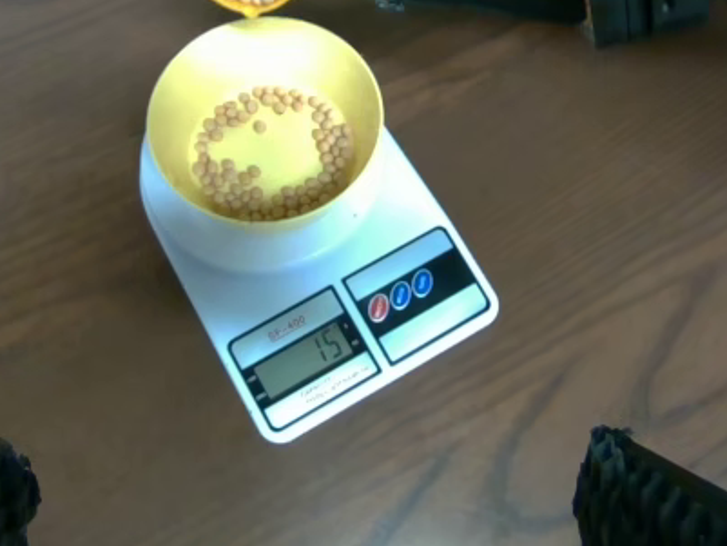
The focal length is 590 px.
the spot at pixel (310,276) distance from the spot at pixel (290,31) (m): 0.13
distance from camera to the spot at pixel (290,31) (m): 0.31
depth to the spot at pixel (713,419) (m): 0.34
